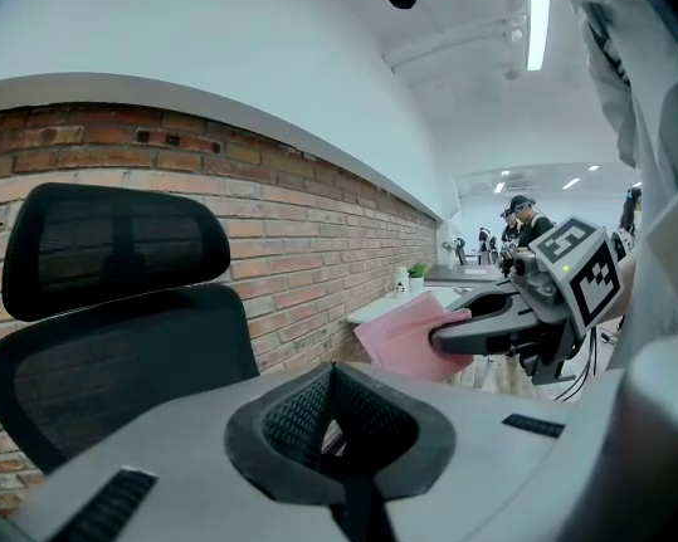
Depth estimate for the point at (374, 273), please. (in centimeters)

112.8 centimeters.

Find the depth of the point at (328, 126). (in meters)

0.598 meters.

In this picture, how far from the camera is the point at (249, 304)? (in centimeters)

53.7 centimeters.

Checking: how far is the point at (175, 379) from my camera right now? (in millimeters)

277 millimeters.

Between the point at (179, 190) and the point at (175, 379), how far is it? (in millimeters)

451 millimeters.

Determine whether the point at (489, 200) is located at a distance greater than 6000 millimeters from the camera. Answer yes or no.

No.

